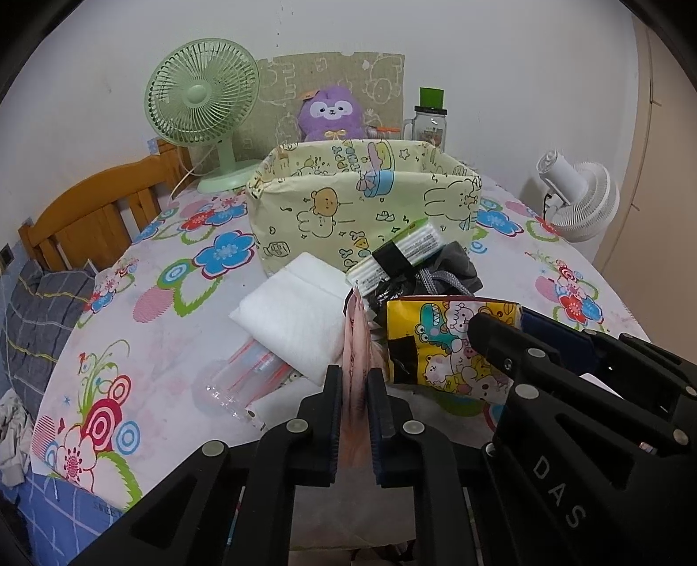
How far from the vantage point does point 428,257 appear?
18.3 centimetres

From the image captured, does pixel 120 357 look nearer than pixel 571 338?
No

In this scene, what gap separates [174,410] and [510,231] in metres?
0.43

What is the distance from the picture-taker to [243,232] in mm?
335

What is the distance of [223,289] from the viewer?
0.25 metres

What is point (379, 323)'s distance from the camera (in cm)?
17.7

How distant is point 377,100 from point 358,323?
64.1cm

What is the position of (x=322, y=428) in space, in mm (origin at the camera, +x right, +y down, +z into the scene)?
(-8, 44, 74)

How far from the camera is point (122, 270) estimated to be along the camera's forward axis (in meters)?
0.28

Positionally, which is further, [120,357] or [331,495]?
[120,357]

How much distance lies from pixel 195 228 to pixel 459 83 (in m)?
0.71

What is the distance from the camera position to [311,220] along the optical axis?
211mm

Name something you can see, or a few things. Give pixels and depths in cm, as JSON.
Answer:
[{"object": "thin pink pack", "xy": [355, 349], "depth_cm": 13.1}]

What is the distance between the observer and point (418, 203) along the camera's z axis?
0.688 ft

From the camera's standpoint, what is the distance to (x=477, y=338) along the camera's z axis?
116mm

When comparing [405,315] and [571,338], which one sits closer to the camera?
[571,338]

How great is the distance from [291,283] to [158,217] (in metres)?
0.43

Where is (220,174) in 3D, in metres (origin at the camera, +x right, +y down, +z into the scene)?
(-0.280, -0.243, 0.518)
